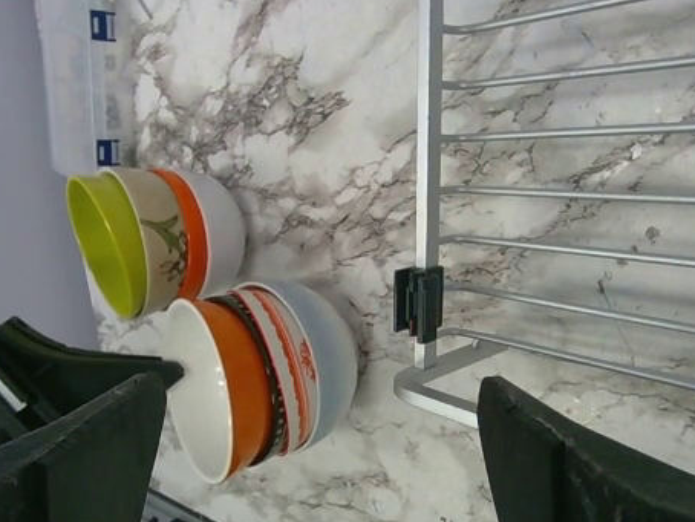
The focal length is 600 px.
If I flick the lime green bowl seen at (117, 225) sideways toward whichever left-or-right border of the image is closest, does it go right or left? left
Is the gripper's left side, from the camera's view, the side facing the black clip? no
